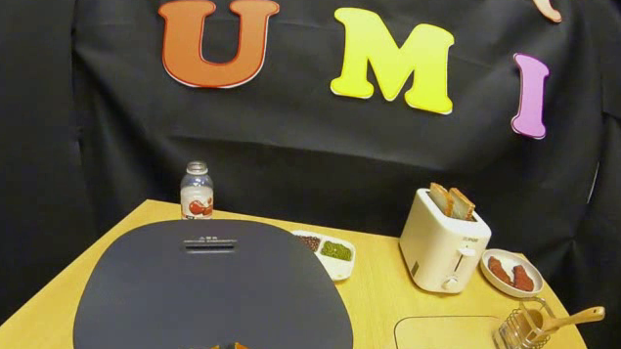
Query: The spot at pixel (210, 230) and the spot at pixel (39, 280): which one is nearer to the camera?
1: the spot at pixel (210, 230)
2: the spot at pixel (39, 280)
Result: 1: the spot at pixel (210, 230)
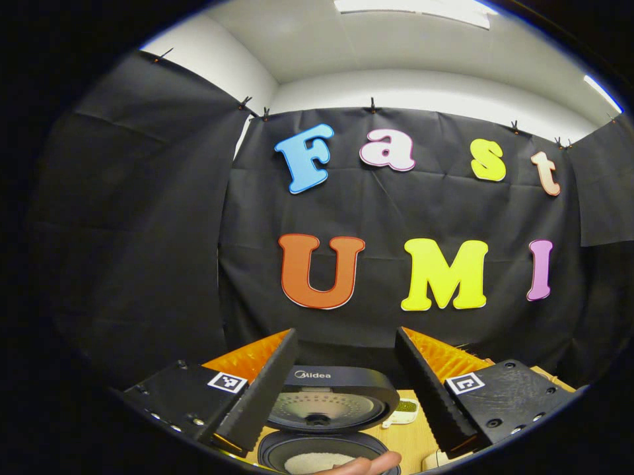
Query: The spot at pixel (270, 90) and the spot at pixel (502, 111): which one is nearer to the camera?
1: the spot at pixel (502, 111)
2: the spot at pixel (270, 90)
Result: 1: the spot at pixel (502, 111)
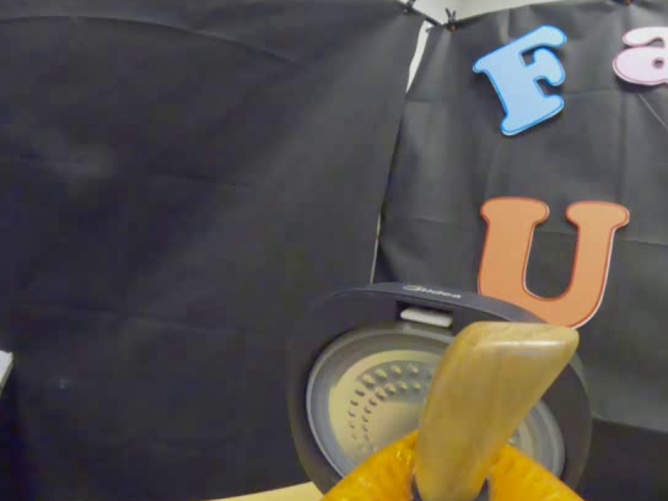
Query: The spot at pixel (413, 123) and the spot at pixel (658, 182): which one is nearer to the camera?
1: the spot at pixel (413, 123)
2: the spot at pixel (658, 182)
Result: 2: the spot at pixel (658, 182)
